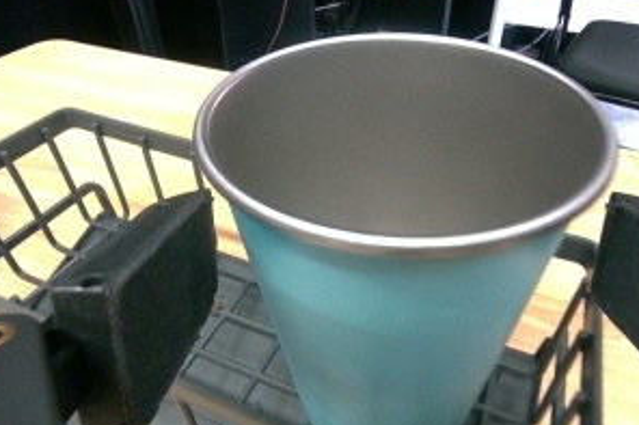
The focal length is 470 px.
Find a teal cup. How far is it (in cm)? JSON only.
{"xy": [406, 154], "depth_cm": 14.2}
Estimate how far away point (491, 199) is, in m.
0.130
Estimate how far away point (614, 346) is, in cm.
23.6
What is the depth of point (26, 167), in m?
0.351
